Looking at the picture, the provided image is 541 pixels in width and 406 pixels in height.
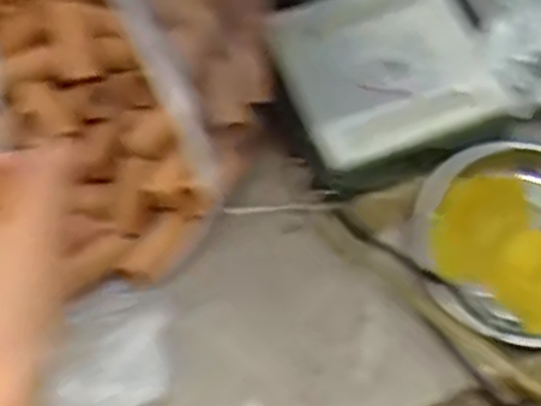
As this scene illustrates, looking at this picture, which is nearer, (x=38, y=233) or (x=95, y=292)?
(x=38, y=233)

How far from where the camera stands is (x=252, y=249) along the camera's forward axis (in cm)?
49.5

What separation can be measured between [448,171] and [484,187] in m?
0.025

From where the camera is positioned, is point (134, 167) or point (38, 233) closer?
point (38, 233)

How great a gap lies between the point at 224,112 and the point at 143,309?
0.125 meters

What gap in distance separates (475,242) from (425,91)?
97mm

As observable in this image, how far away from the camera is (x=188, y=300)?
48.2cm

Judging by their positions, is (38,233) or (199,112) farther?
(199,112)

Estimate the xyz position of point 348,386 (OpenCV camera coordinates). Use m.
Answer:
(0.044, 0.103, 0.465)

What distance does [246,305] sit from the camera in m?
0.483

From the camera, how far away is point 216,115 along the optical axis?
1.639 ft

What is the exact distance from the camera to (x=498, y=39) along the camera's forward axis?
0.521 metres

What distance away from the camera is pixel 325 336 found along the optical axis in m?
0.472

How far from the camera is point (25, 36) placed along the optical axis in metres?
0.488

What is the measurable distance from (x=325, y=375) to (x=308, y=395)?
0.015 m

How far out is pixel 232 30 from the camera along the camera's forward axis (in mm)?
501

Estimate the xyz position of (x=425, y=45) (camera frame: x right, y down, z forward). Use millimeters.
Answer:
(98, -100, 508)

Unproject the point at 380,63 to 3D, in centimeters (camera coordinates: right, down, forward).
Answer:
(6.9, -8.7, 50.3)

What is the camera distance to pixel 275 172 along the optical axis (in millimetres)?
523

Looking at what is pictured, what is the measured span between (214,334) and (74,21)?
0.663 feet

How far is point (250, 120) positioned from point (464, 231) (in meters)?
0.149
